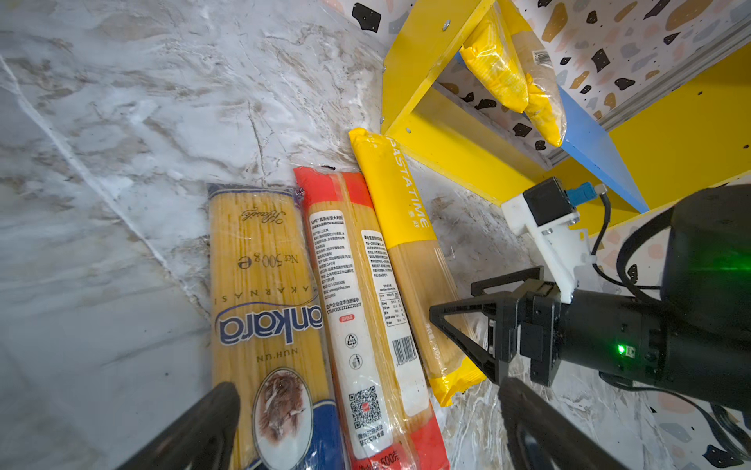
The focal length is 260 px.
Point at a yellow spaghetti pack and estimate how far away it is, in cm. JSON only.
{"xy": [418, 261], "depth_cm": 28.7}
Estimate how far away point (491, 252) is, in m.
0.428
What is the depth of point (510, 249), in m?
0.461
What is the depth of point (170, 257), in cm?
19.9
